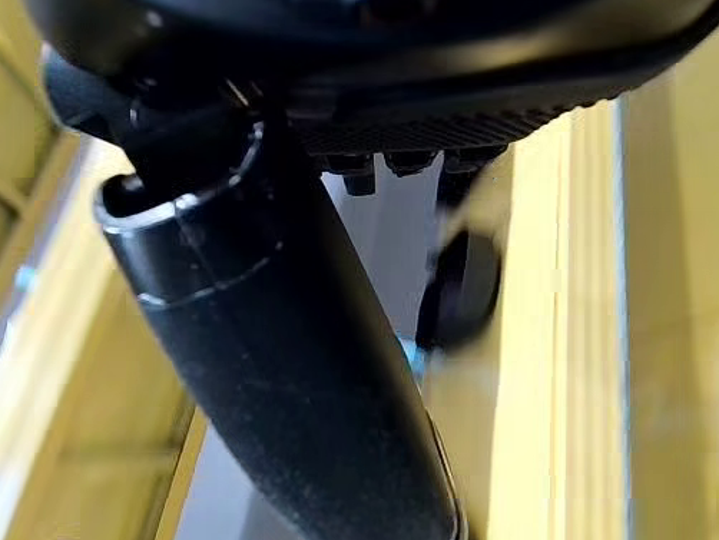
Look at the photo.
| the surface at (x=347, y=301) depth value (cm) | 7 |
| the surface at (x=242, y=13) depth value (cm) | 5 |
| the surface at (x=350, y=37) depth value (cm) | 5 |
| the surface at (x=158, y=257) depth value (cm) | 6 |
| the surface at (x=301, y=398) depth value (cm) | 7 |
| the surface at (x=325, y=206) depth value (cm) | 7 |
